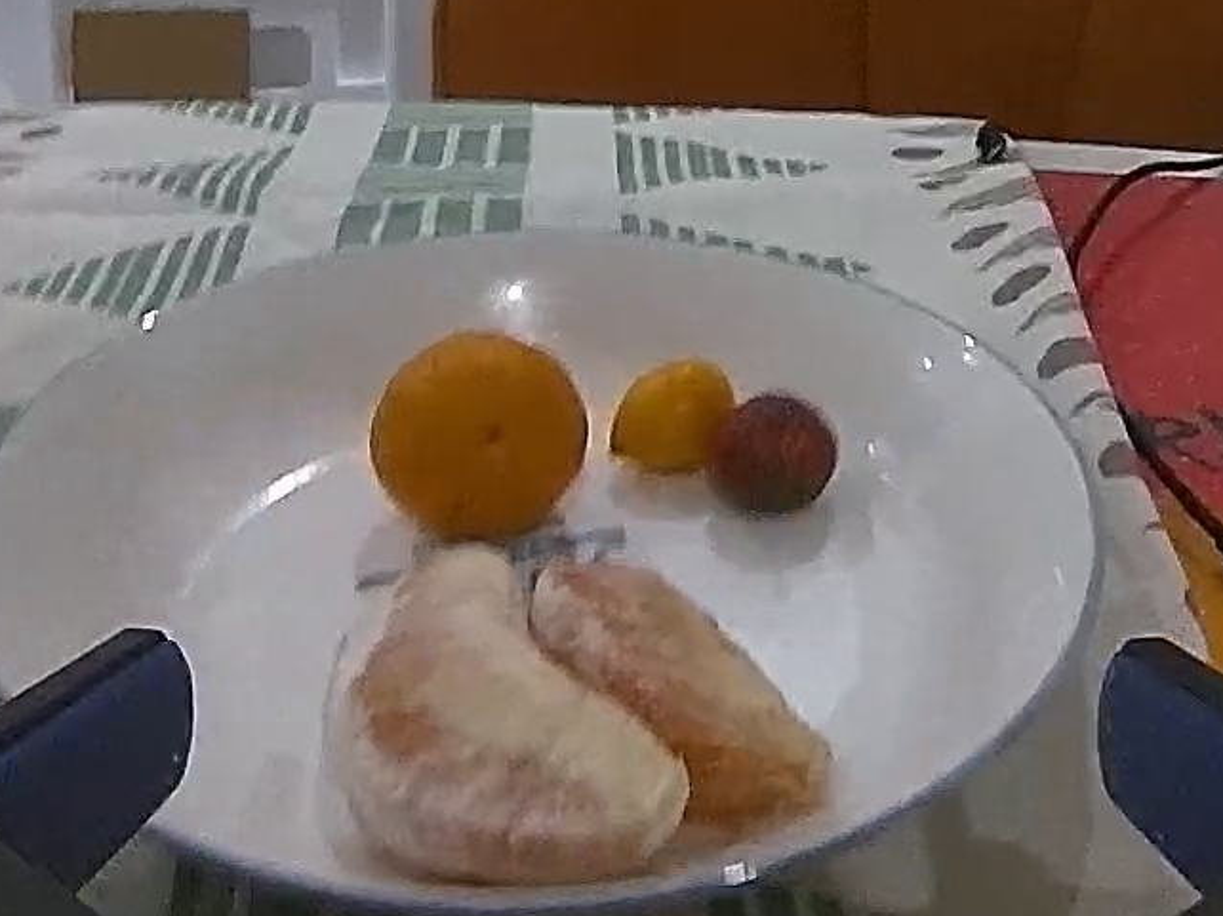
1. Across the image, toward the white plate at pixel (999, 458), which way does the small yellow fruit at pixel (669, 414) need to go? Left or right? Return JSON.
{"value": "right"}
2. To get to the dark red fruit at pixel (774, 452) in this view, which way must the white plate at pixel (999, 458) slide, left or right? Return JSON.
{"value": "left"}
3. Is the dark red fruit at pixel (774, 452) over 4 cm wide? Return JSON.
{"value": false}
